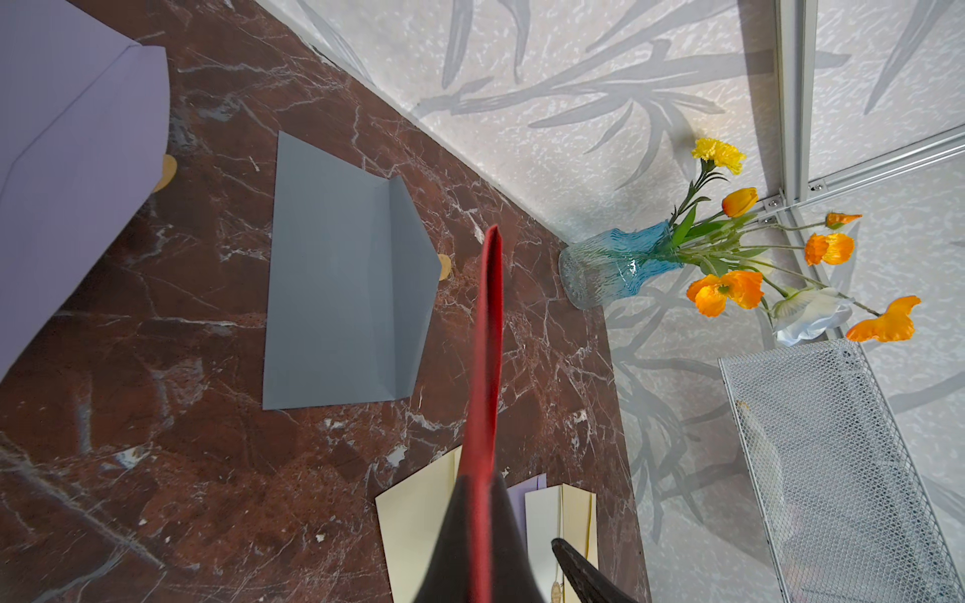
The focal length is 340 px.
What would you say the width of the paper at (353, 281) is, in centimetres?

13.7 cm

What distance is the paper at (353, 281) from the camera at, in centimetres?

31.4 cm

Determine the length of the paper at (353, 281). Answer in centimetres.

21.9 cm

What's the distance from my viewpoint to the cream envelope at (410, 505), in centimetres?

29.9 cm

